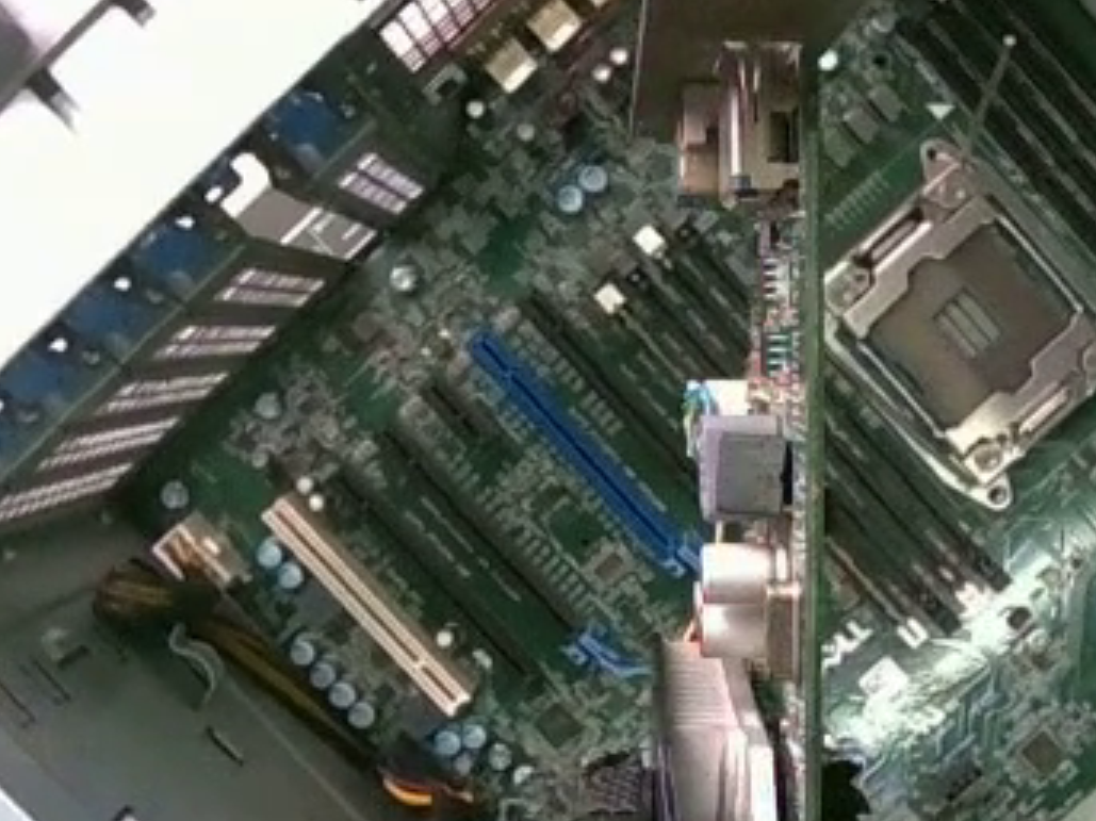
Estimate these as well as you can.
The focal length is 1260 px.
Dragging the CPU socket to the right in the image: toward the centre or away from the centre?
away from the centre
Suppose the lens faces north horizontally: is the CPU socket more to the east or west of the image centre?
east
